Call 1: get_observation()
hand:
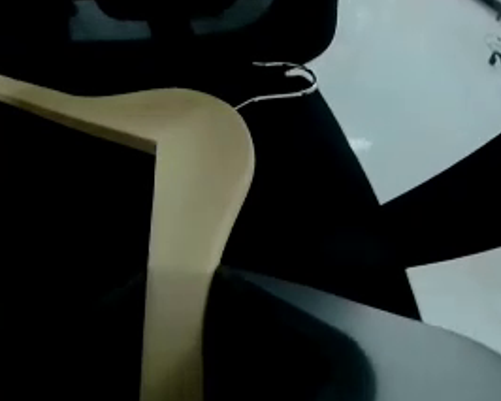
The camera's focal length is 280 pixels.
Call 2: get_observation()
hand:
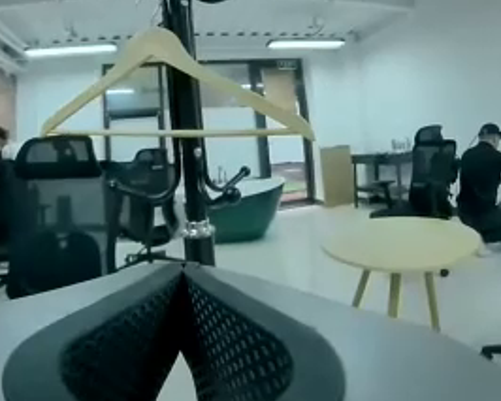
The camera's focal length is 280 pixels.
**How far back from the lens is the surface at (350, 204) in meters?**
7.89

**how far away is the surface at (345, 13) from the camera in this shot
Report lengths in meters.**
5.72

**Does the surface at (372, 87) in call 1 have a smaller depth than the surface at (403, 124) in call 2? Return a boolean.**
true

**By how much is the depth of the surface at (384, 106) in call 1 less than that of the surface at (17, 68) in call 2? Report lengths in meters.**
2.85

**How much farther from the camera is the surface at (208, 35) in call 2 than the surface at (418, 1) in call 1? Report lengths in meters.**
2.76

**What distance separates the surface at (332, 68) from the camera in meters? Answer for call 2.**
7.70

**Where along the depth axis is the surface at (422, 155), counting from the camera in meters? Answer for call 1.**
1.89

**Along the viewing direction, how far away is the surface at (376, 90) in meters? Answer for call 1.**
2.09

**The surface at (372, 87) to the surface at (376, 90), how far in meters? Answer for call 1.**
0.04

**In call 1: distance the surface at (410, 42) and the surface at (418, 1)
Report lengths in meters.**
1.64

